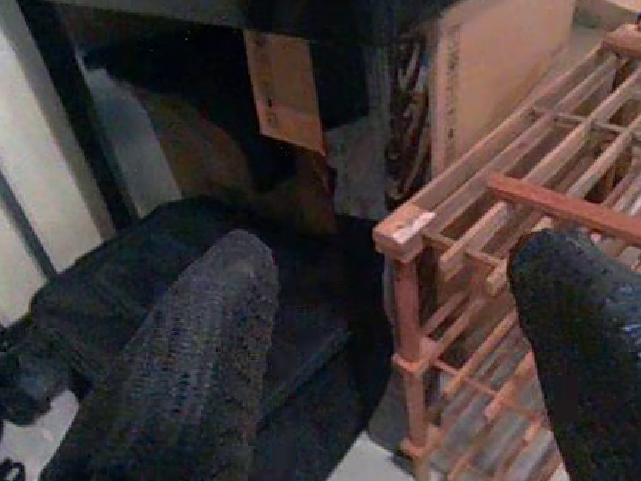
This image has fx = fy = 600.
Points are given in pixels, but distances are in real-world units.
The distance from the point at (33, 141) to the point at (234, 166) is 13.8 inches.
Of the point at (456, 474) and the point at (33, 141), nearest the camera position is the point at (456, 474).
In this image, the depth of the point at (632, 403) is roughly 2.6 inches.
